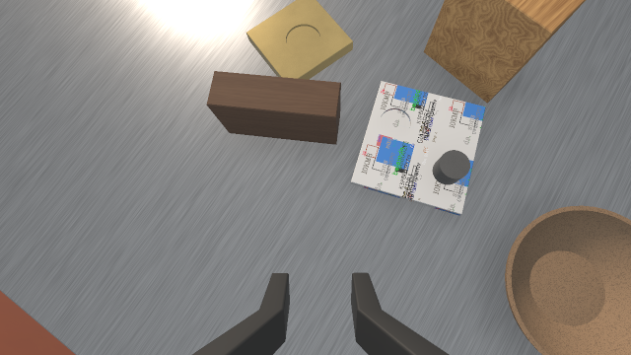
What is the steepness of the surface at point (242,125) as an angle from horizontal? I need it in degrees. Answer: Approx. 90°.
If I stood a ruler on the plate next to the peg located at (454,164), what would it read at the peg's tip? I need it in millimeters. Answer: Approx. 25 millimeters.
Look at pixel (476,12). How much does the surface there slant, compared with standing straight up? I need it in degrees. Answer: Approx. 0°.
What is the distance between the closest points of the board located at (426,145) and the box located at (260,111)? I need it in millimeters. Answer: Approx. 26 millimeters.
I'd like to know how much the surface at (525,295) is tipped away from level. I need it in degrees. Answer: Approx. 35°.
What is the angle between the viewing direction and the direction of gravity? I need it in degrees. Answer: Approx. 15°.
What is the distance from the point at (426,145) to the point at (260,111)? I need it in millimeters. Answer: Approx. 172 millimeters.
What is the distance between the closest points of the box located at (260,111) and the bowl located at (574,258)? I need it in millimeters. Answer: Approx. 186 millimeters.
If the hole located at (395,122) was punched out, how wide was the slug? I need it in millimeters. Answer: Approx. 32 millimeters.
